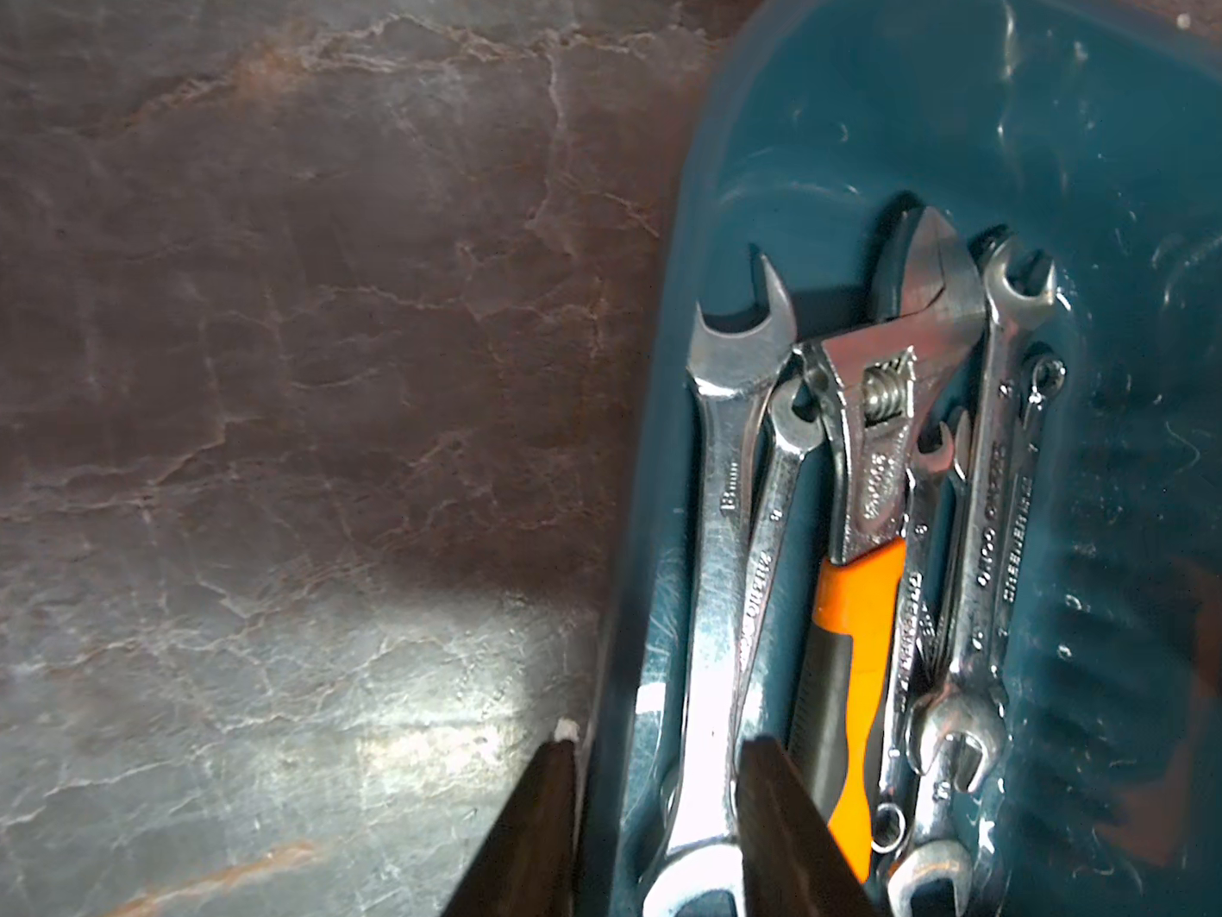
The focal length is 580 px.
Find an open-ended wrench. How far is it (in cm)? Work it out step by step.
Position in the image: (736, 364)
Edges: (696, 898), (742, 332)
Apparent size = sqrt((742 - 696)**2 + (898 - 332)**2) = 568 px
Actual size ~ 13.9 cm
Depth = focal length * actual size / apparent size = 580 * 13.9 / 568 = 14.2 cm
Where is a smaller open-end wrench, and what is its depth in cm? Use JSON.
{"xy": [799, 436], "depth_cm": 15.2}
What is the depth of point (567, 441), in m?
0.149
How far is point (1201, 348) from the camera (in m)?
0.155
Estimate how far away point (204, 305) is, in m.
0.127
